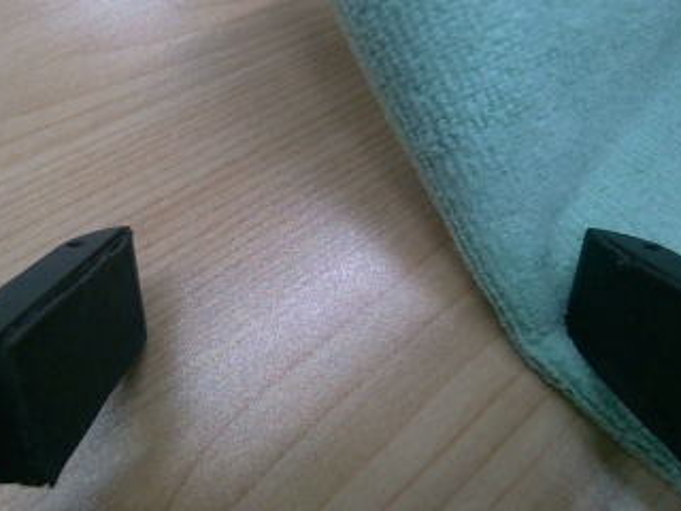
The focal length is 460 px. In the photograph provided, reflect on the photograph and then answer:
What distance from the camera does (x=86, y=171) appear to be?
110mm

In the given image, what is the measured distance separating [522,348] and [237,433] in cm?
5.8

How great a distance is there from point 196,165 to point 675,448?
108 mm

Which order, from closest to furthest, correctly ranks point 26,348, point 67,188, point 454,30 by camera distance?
1. point 26,348
2. point 454,30
3. point 67,188

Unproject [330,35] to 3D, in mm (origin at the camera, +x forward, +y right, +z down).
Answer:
(133, -3, -64)

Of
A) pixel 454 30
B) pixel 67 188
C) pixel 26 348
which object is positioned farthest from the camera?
pixel 67 188

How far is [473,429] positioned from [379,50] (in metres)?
0.076

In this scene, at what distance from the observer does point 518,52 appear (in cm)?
9.2

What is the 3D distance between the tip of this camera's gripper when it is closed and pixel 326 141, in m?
0.033

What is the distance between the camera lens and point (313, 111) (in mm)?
122

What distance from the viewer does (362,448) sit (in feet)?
0.291

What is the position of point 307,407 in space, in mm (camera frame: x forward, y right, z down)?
(91, -7, 30)

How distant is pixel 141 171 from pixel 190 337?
0.044 metres

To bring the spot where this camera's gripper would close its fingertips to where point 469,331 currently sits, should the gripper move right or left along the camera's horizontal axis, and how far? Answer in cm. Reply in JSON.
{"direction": "right", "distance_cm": 2.1}

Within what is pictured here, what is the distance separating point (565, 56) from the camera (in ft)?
0.317

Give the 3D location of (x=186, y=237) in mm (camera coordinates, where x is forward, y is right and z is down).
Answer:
(105, -35, -4)

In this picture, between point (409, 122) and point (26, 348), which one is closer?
point (26, 348)

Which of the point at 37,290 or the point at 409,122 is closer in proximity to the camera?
the point at 37,290

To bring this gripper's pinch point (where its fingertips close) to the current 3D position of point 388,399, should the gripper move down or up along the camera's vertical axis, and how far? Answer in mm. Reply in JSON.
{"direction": "down", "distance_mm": 27}

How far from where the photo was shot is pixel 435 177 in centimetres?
9.2

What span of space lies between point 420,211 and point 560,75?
4.0 cm

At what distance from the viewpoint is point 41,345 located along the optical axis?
6.0cm

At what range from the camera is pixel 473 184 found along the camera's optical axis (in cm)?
8.9

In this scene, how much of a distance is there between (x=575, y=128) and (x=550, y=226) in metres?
0.022

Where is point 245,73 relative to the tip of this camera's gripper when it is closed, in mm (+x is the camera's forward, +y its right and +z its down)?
(14, -32, -52)

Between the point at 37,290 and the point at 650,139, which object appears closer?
the point at 37,290

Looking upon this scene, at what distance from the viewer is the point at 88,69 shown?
124 millimetres
